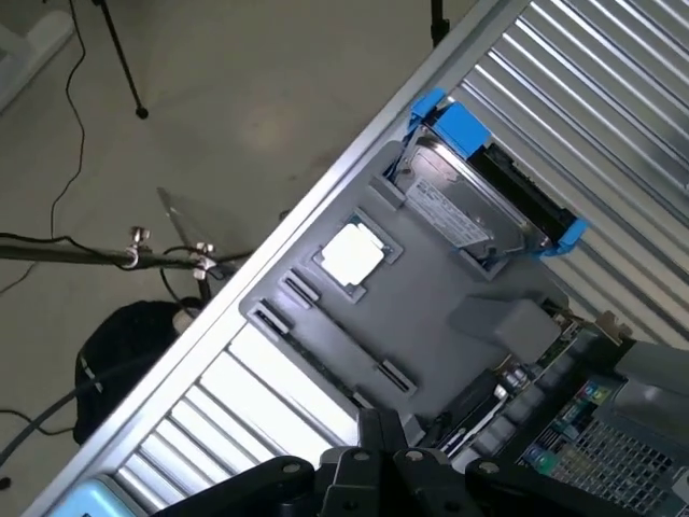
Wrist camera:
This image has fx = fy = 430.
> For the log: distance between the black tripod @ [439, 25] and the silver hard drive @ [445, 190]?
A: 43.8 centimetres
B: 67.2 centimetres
B: 67.2 centimetres
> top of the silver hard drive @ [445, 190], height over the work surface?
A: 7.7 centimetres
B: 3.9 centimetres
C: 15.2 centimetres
C: 15.2 centimetres
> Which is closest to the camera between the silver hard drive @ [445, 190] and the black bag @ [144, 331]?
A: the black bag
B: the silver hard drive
B: the silver hard drive
